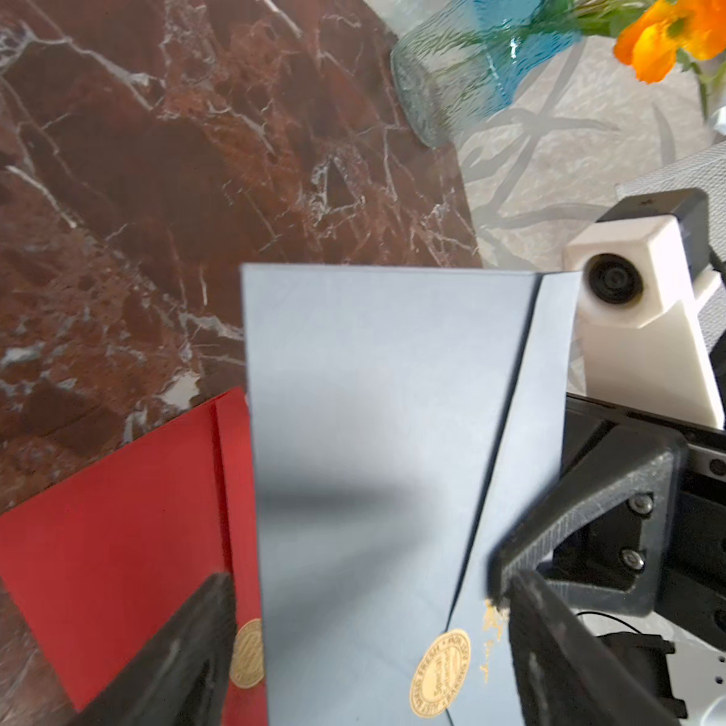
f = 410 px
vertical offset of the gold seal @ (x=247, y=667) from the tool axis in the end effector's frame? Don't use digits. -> down by five inches
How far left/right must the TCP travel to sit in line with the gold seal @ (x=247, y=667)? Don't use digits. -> left by two inches
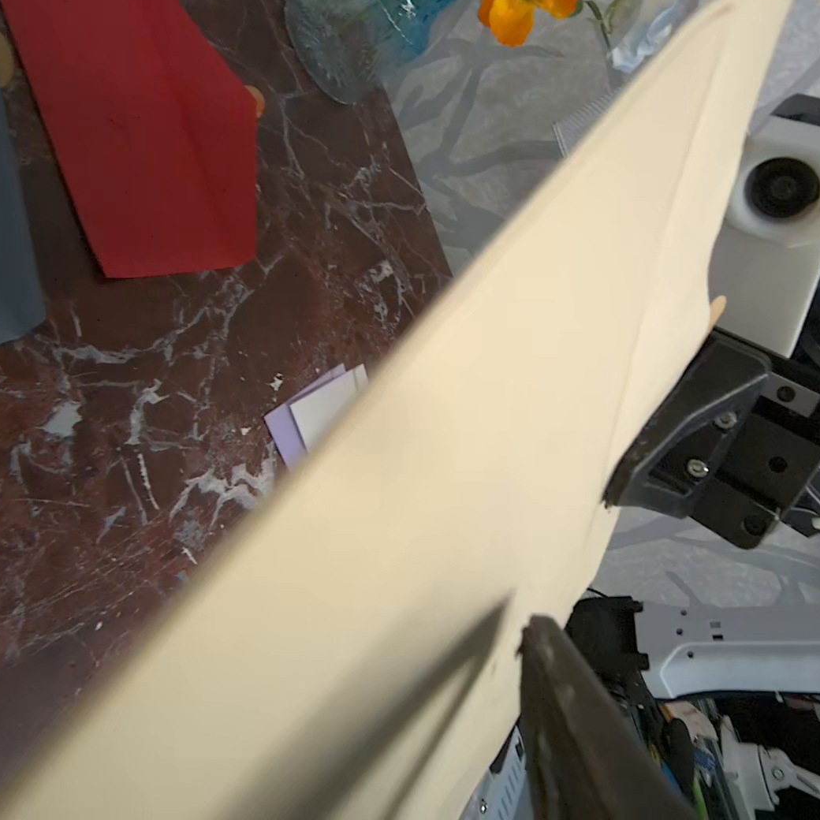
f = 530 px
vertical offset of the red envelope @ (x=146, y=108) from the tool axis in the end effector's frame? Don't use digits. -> up by two inches
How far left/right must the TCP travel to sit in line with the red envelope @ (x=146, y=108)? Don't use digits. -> left by seven inches
